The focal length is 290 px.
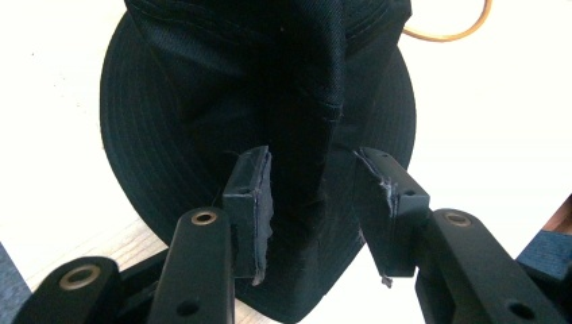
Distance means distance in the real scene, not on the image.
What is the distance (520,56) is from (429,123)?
0.138 meters

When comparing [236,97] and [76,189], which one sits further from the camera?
[76,189]

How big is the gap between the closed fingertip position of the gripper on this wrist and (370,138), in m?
0.146

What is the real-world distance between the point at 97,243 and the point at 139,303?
0.169 m

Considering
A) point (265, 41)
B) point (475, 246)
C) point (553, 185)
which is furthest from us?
point (553, 185)

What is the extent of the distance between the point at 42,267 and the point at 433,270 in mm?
232

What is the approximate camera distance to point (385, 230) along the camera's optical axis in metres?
0.082

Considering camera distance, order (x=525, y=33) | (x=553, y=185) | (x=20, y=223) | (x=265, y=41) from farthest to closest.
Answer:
(x=525, y=33)
(x=553, y=185)
(x=20, y=223)
(x=265, y=41)

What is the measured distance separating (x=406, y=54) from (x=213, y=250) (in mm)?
278

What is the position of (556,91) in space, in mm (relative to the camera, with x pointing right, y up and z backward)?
(272, 72, -293)

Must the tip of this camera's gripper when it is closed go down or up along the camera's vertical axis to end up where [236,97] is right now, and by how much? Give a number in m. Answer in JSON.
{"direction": "up", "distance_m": 0.034}

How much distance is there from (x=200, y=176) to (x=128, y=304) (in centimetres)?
13.9

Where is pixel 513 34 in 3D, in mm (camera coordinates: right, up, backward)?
(238, 134, -304)

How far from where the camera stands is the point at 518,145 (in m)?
0.270

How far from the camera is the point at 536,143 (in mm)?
274

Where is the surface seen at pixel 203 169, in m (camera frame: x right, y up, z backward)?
(-0.055, -0.005, -0.195)

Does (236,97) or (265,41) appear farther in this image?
(236,97)

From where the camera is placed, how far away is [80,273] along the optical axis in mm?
58

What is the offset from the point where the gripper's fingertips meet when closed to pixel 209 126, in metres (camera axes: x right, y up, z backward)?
(-0.050, 0.021, -0.044)

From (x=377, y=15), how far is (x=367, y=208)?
10.7cm

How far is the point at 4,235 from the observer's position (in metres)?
0.191

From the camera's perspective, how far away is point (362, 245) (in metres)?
0.218

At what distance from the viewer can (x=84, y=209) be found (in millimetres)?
201

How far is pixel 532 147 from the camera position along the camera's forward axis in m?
0.272

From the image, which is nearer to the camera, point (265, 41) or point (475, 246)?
point (475, 246)

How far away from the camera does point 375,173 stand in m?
0.089

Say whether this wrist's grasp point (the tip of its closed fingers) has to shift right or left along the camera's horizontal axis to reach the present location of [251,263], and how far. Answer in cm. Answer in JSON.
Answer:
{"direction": "left", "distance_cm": 1.9}
